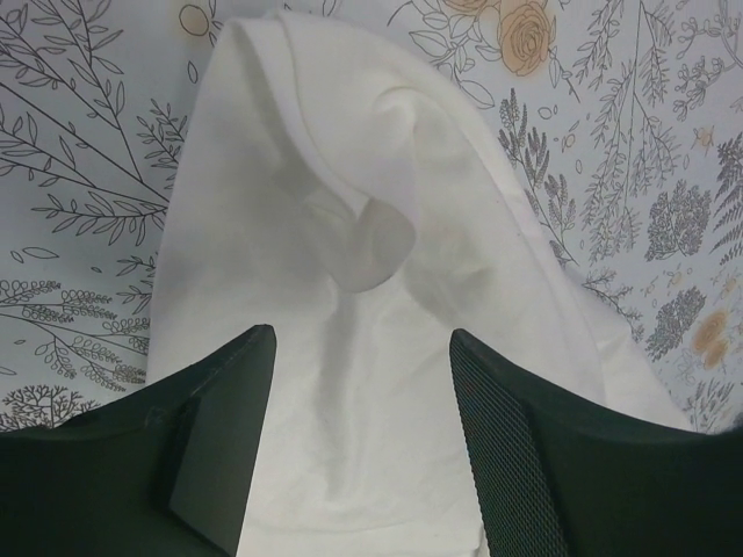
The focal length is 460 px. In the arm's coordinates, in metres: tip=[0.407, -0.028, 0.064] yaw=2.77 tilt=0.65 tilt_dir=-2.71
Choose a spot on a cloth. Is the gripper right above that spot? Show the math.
Cloth: at (308, 252)
Where the gripper would land: (307, 285)
Error right in the picture ≈ 0.001 m
Error up in the picture ≈ 0.015 m
Picture right, in the arm's axes = (cos(yaw), sin(yaw)) = (cos(2.77), sin(2.77)) = (-0.932, 0.363)
Picture up, in the arm's axes = (-sin(yaw), cos(yaw)) = (-0.363, -0.932)
Move = error right × picture right + error up × picture up = 0.001 × (-0.932, 0.363) + 0.015 × (-0.363, -0.932) = (-0.006, -0.014) m
Goal = tip + move = (0.407, -0.028) + (-0.006, -0.014) = (0.401, -0.042) m
Distance to move = √((-0.006)² + (-0.014)²) = 0.015 m
Lined up (within 0.02 m)? 0.015 < 0.02, so yes
